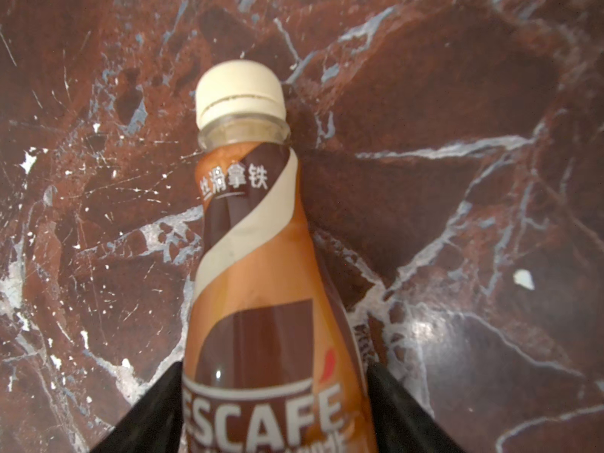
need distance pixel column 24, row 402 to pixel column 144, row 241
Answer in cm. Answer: 13.8 centimeters
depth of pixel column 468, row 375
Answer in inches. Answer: 4.2 inches
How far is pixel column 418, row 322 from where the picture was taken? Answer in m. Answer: 0.108 meters
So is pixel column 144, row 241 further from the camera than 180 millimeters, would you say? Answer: no
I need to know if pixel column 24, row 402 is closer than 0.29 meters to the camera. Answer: yes
